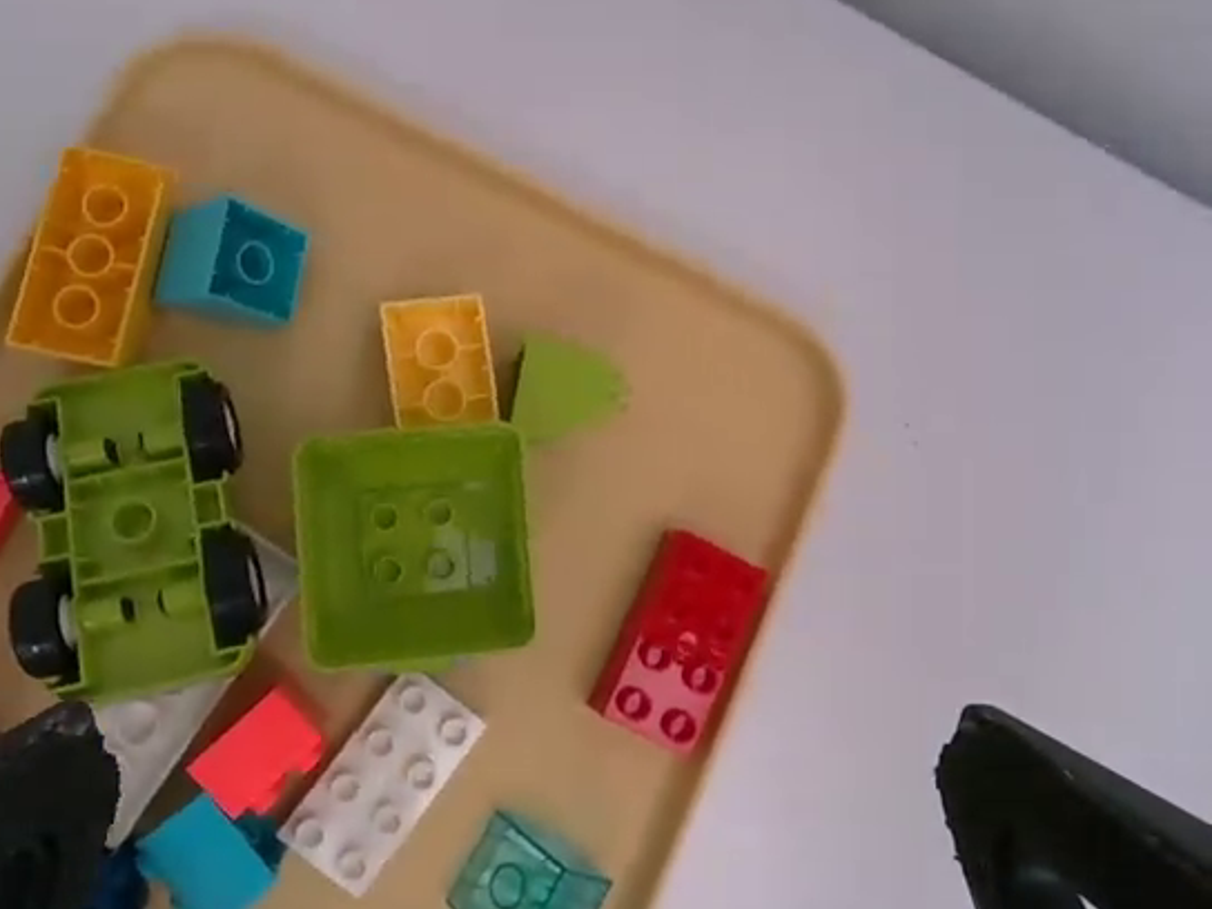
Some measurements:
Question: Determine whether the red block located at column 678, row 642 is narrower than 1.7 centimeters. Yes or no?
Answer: No.

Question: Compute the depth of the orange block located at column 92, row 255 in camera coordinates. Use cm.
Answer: 26.4 centimeters.

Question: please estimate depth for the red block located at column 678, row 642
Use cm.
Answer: 27.4 centimeters.

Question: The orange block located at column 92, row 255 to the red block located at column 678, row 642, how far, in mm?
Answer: 217 millimeters.

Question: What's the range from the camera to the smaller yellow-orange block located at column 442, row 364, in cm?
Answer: 27.3 centimeters.

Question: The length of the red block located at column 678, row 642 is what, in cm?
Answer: 6.3 centimeters.

